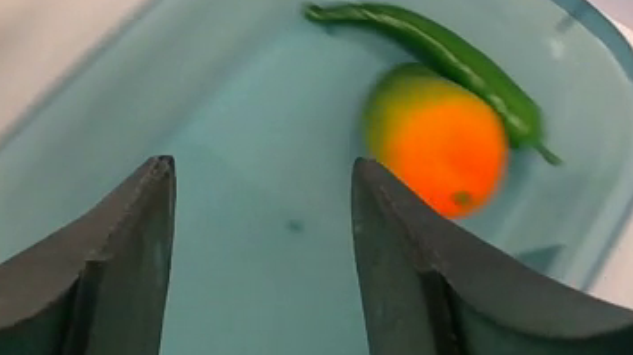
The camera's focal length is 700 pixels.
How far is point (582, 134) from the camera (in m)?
0.40
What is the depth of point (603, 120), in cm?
38.0
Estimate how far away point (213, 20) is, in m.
0.45
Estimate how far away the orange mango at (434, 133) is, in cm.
37.4
